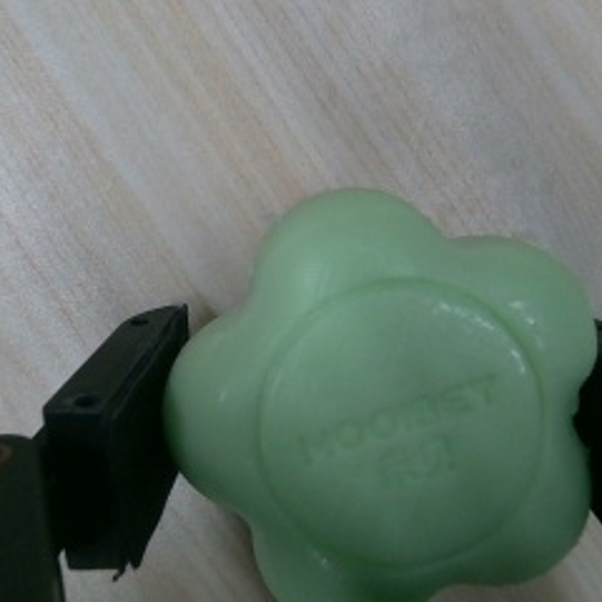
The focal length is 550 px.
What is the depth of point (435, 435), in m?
0.065
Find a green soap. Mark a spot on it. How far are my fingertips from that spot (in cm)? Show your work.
Where the fingertips would meet: pixel (352, 342), depth ≈ 11.2 cm
Green soap: pixel (372, 400), depth ≈ 6.4 cm
Forward = object depth - fingertip depth = 6.4 - 11.2 = -4.8 cm
Right of the fingertips ≈ -0.2 cm
Down from the fingertips ≈ 0.3 cm
Straight-line distance = √(forward² + right² + down²) = √((-4.8)² + (-0.2)² + 0.3²) = 4.8 cm
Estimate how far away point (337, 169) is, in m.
0.105
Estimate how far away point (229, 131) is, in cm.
10.3
